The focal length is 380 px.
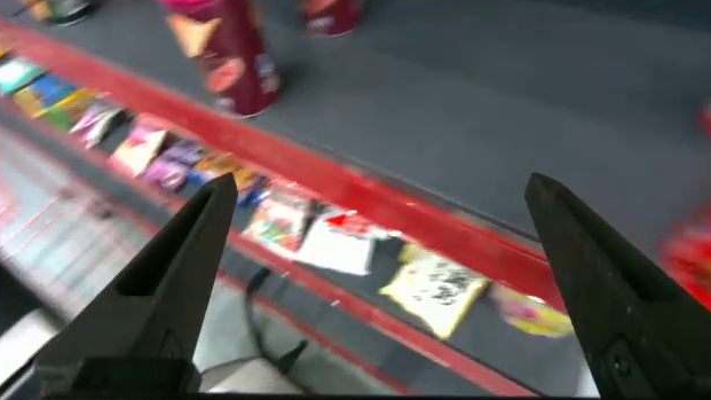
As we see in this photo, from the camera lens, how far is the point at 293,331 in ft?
3.766

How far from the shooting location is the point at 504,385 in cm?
60.5

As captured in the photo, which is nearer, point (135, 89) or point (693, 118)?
point (693, 118)

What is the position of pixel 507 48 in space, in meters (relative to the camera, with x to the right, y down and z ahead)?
(0.152, -0.151, 0.376)

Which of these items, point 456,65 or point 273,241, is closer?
point 456,65

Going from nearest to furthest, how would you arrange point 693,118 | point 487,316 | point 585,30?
point 693,118 → point 585,30 → point 487,316

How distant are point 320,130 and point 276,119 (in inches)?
1.71

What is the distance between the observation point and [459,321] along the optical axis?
25.30 inches

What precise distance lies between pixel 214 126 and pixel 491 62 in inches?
11.09

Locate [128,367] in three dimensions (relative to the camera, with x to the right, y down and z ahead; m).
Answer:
(-0.038, 0.028, 0.061)

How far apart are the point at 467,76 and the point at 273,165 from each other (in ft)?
0.669

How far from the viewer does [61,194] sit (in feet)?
4.956

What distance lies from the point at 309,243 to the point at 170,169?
393mm

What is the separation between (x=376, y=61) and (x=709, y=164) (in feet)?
0.938

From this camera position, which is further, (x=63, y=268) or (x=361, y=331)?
(x=63, y=268)

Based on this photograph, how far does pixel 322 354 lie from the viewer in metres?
1.126

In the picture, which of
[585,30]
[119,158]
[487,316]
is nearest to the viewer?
[585,30]

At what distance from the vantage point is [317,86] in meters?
0.364

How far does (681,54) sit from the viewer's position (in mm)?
352

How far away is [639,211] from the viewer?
0.874 feet

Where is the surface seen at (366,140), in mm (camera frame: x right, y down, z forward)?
(9, -51, 322)

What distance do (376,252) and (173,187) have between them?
19.08 inches

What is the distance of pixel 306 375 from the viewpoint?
110.4 centimetres
